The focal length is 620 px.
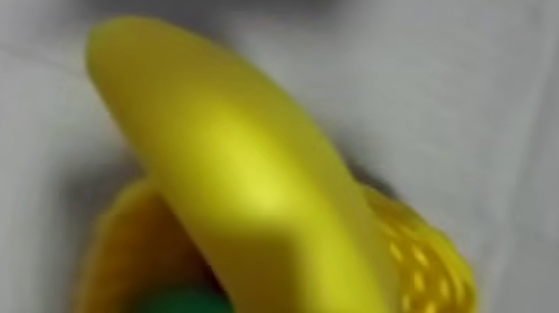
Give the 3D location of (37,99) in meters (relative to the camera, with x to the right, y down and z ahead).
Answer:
(-0.135, -0.033, 0.325)

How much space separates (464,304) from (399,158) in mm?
119

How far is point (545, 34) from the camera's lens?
0.392 metres

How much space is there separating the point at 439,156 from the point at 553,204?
3.83 inches

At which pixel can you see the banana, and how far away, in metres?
[264, 227], 0.097 metres

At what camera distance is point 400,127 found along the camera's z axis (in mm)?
371

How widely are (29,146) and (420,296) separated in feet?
0.746

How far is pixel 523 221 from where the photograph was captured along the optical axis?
39.2 cm

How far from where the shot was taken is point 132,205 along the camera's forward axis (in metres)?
0.241

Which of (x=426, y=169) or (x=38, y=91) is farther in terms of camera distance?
(x=426, y=169)

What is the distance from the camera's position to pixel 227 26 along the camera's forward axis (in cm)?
34.6

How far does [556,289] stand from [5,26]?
15.67 inches

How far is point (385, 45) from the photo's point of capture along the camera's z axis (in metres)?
0.367

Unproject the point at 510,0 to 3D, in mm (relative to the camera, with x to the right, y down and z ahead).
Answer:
(152, -107, 385)

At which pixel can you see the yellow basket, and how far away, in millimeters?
(435, 267), 282 millimeters

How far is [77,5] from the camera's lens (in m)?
0.328

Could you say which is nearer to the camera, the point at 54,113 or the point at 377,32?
the point at 54,113

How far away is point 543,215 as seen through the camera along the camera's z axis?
0.395m

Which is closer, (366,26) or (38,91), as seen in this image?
(38,91)
